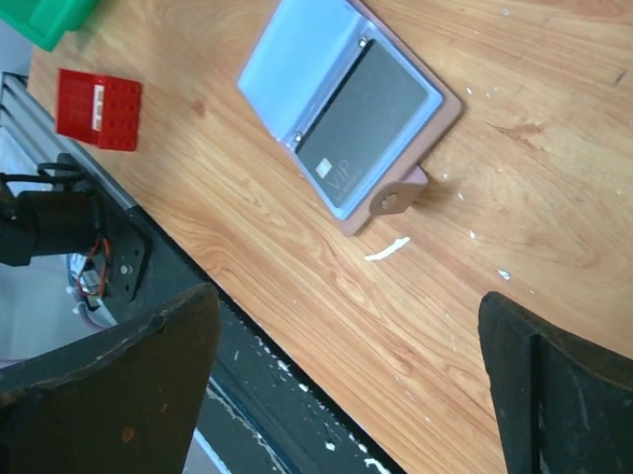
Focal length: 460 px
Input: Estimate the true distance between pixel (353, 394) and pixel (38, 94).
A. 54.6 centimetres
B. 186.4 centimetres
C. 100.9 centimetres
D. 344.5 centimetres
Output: A. 54.6 centimetres
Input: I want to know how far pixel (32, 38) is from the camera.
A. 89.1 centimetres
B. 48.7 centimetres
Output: B. 48.7 centimetres
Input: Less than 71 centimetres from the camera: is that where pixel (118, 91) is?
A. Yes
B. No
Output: A. Yes
